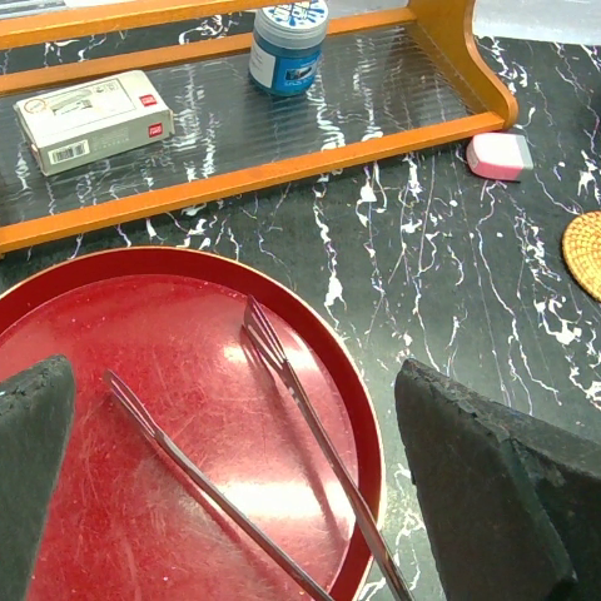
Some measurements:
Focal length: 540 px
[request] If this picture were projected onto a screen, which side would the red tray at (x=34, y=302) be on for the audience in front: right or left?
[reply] Left.
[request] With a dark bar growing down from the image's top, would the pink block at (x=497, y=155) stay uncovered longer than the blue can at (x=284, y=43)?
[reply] Yes.
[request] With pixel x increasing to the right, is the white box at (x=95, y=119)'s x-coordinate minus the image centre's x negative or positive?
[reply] Negative.
